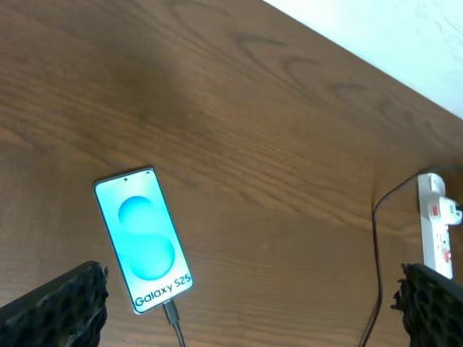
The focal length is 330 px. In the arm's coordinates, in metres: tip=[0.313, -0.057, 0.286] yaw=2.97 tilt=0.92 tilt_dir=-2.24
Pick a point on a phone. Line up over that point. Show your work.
Phone: pixel (143, 235)
Spot straight below the gripper: (96, 273)
Error right in the picture ≈ 0.041 m
Error up in the picture ≈ 0.040 m
Picture right, in the arm's axes = (cos(yaw), sin(yaw)) = (cos(2.97), sin(2.97)) = (-0.985, 0.171)
Picture up, in the arm's axes = (-sin(yaw), cos(yaw)) = (-0.171, -0.985)
Move = error right · picture right + error up · picture up = 0.041 · (-0.985, 0.171) + 0.040 · (-0.171, -0.985) = (-0.047, -0.032) m
New position = tip + move = (0.313, -0.057) + (-0.047, -0.032) = (0.266, -0.089) m
Length of the move = √((-0.047)² + (-0.032)²) = 0.057 m
Already lined up (within 0.02 m)? 0.057 ≥ 0.02, so no
